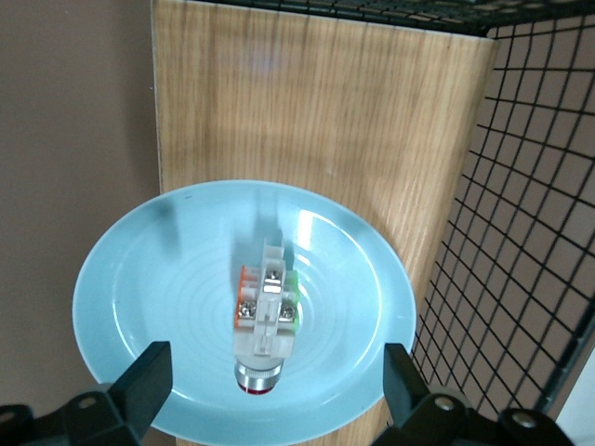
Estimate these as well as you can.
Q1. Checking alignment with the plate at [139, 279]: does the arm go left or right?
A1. left

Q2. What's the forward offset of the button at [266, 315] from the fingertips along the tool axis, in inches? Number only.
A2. 0.3

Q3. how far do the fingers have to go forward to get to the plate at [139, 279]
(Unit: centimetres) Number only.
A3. 3.5

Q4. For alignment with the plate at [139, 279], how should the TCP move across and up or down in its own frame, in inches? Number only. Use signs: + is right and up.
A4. -3.1, 1.2

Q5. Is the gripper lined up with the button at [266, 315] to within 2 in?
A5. yes

